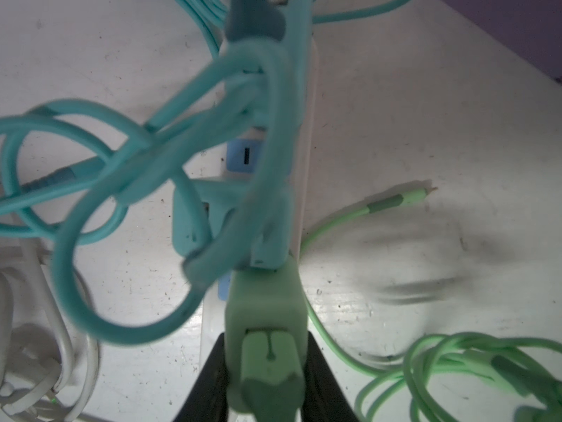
depth to pixel <397, 78> = 14 cm
pixel <397, 78> distance from pixel <304, 251> = 11 cm
pixel <473, 87> camera depth = 14 cm
Distance (pixel <366, 116>, pixel <473, 87>) = 6 cm
